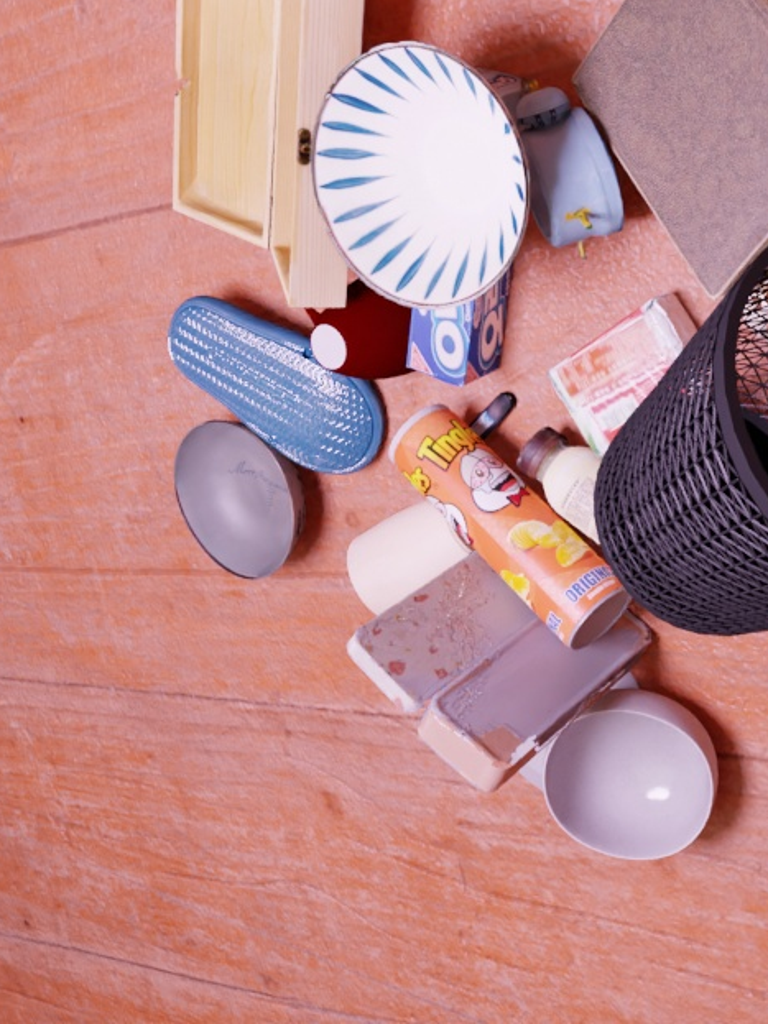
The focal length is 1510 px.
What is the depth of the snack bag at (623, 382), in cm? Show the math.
Opposite edges: (569, 415), (696, 327)
True span across the view ≈ 10.9 cm
Span in pixels = sqrt((696 - 569)^2 + (415 - 327)^2) = 155 px
Depth = focal length * true span / span in pixels = 1510 * 10.9 / 155 = 106.2 cm
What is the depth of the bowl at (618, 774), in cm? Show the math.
Opposite edges: (541, 775), (717, 775)
True span across the view ≈ 13.5 cm
Span in pixels = 717 - 541 = 176 px
Depth = focal length * true span / span in pixels = 1510 * 13.5 / 176 = 115.8 cm
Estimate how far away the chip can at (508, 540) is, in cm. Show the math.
Opposite edges: (405, 422), (609, 627)
True span across the view ≈ 21.8 cm
Span in pixels = sqrt((609 - 405)^2 + (627 - 422)^2) = 289 px
Depth = focal length * true span / span in pixels = 1510 * 21.8 / 289 = 113.9 cm
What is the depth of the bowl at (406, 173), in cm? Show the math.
Opposite edges: (415, 40), (415, 307)
True span across the view ≈ 18.1 cm
Span in pixels = 307 - 40 = 267 px
Depth = focal length * true span / span in pixels = 1510 * 18.1 / 267 = 102.4 cm
